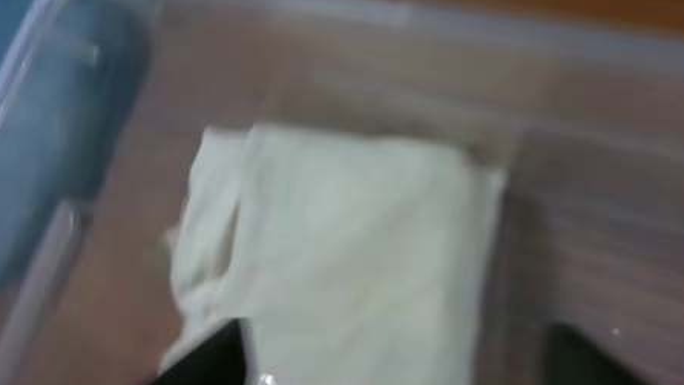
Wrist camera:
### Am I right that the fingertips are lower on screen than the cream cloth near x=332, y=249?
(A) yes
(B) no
(A) yes

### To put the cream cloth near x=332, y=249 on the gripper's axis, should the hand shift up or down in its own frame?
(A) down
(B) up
(A) down

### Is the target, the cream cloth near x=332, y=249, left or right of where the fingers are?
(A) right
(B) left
(B) left

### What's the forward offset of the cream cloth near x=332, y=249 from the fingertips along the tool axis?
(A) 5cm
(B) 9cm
(B) 9cm

